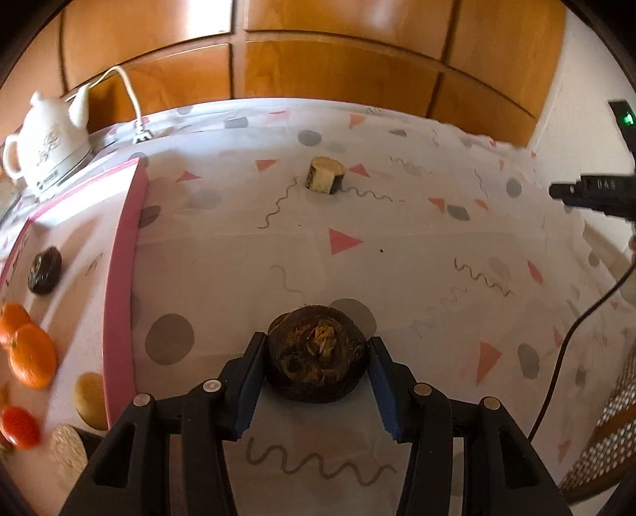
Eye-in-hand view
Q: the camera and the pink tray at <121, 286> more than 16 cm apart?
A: nope
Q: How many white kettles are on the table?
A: There is one white kettle on the table.
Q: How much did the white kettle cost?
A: Can't tell from the photo
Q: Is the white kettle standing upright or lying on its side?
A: Standing upright
